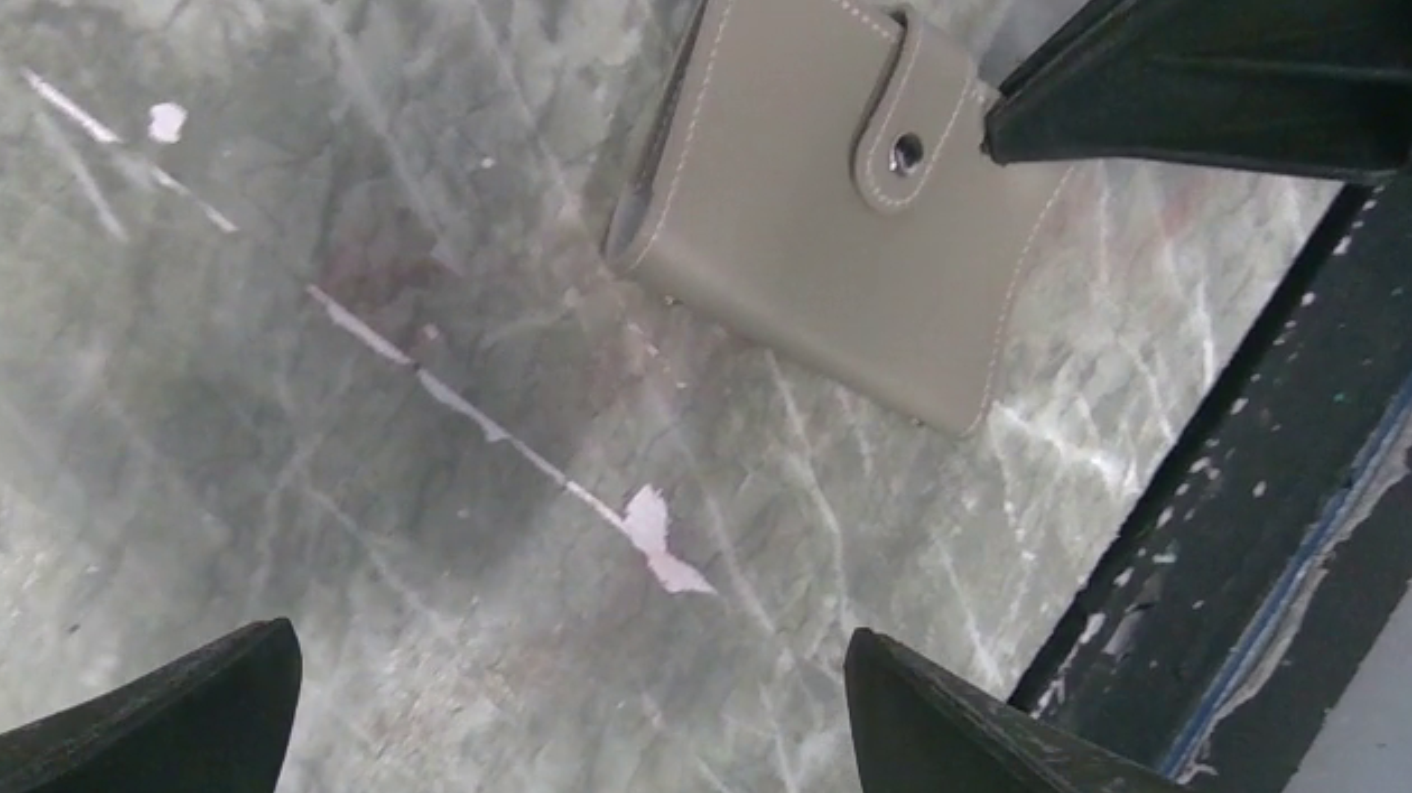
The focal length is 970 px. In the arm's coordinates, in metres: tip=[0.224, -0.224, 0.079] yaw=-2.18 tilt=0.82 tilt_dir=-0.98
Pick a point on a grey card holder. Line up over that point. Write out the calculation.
Grey card holder: pixel (823, 216)
Where the gripper would land: (465, 571)
Gap right in the image: about 0.075 m
Gap up in the image: about 0.078 m
Image right, in the arm's axes = (cos(yaw), sin(yaw)) = (cos(-2.18), sin(-2.18)) = (-0.572, -0.820)
Image up, in the arm's axes = (-sin(yaw), cos(yaw)) = (0.820, -0.572)
Move = gap right * image right + gap up * image up = 0.075 * (-0.572, -0.820) + 0.078 * (0.820, -0.572) = (0.021, -0.106) m
Goal = tip + move = (0.224, -0.224) + (0.021, -0.106) = (0.245, -0.330) m
Distance to move = sqrt(0.021^2 + (-0.106)^2) = 0.108 m
Lined up to begin with (within 0.02 m)? 0.108 >= 0.02, so no
